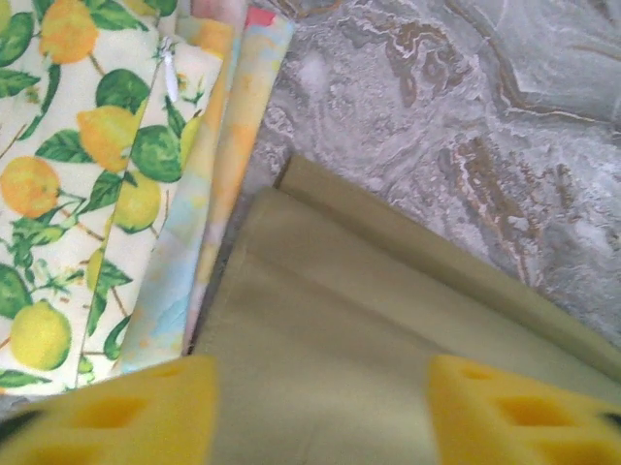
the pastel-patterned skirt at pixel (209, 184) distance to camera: 17.7 cm
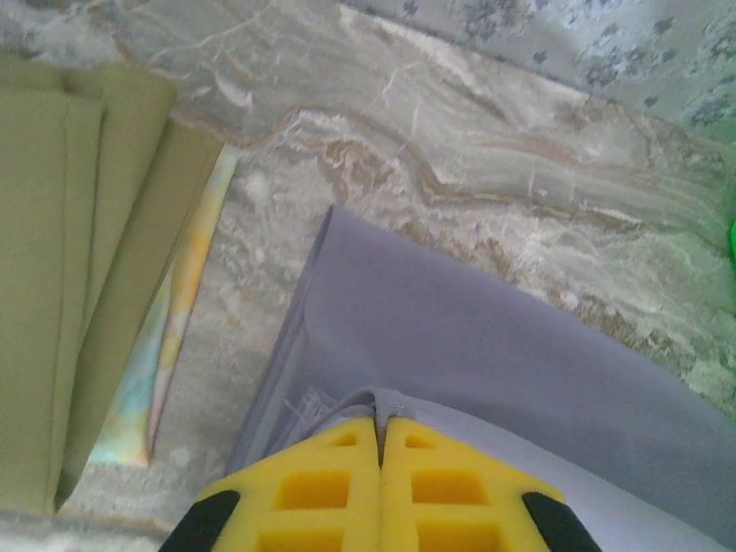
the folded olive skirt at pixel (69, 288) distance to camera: 19.7 cm
